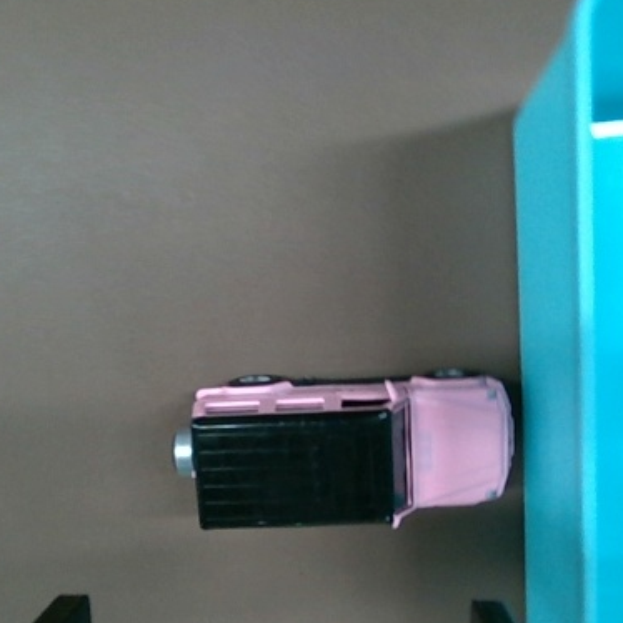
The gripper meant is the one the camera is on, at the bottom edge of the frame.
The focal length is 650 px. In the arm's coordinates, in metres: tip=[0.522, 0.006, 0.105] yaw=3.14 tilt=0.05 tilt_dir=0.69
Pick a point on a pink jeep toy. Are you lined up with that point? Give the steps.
Pink jeep toy: pixel (279, 450)
Spot straight below the gripper: (302, 528)
Offset right in the image ≈ -0.007 m
Offset up in the image ≈ 0.028 m
Image right, in the arm's axes = (cos(yaw), sin(yaw)) = (cos(3.14), sin(3.14)) = (-1.000, 0.002)
Image up, in the arm's axes = (-sin(yaw), cos(yaw)) = (-0.002, -1.000)
Move = offset right × image right + offset up × image up = -0.007 × (-1.000, 0.002) + 0.028 × (-0.002, -1.000) = (0.007, -0.028) m
Target = tip + move = (0.522, 0.006) + (0.007, -0.028) = (0.529, -0.022) m
Distance to move = √(0.007² + (-0.028)²) = 0.029 m
Lined up (within 0.02 m)? 0.029 ≥ 0.02, so no
